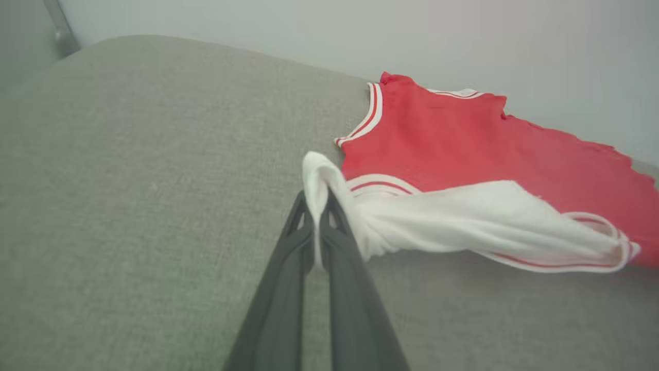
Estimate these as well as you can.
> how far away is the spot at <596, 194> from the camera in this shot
263 mm.
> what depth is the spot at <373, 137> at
252 mm.
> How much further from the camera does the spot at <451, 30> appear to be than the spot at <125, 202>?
299 mm.
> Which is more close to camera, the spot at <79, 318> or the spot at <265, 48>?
The spot at <79, 318>.
